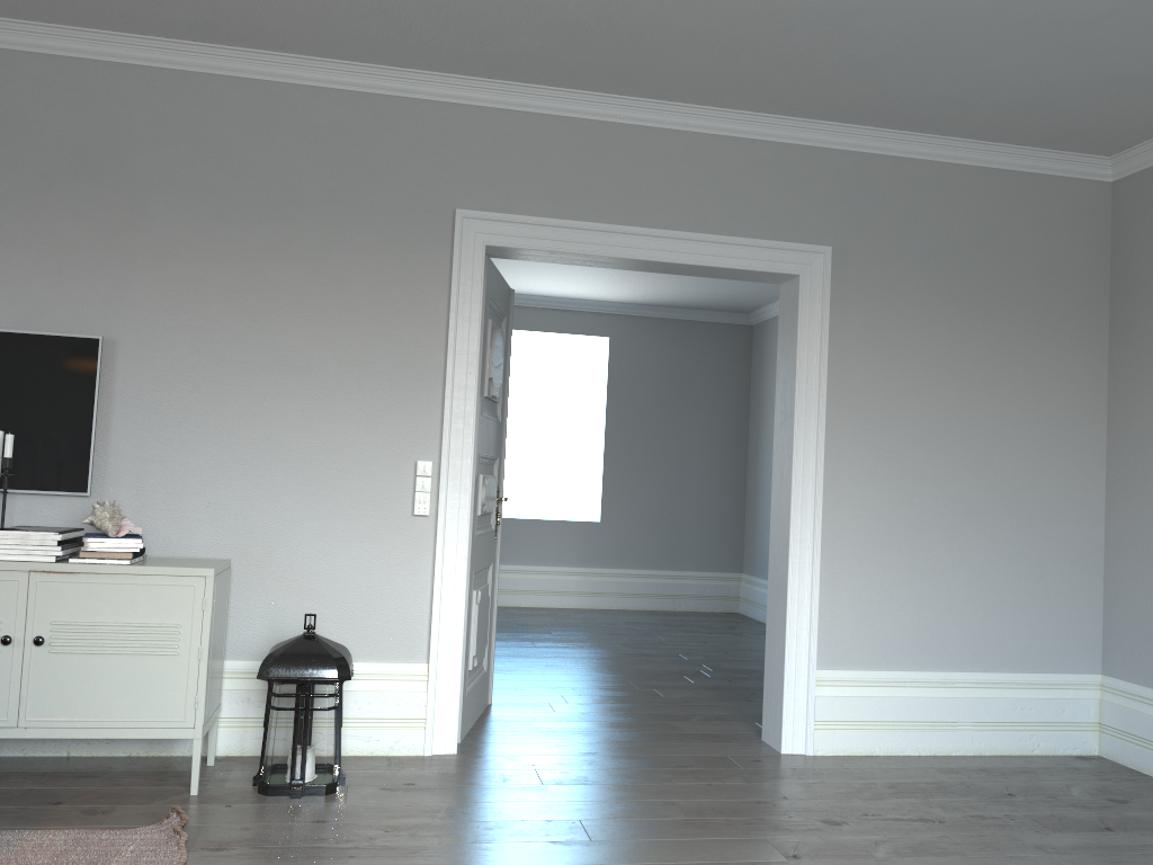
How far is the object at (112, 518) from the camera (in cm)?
349.4
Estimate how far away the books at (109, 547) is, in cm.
348.8
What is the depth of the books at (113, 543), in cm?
348.7
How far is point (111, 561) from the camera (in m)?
3.475
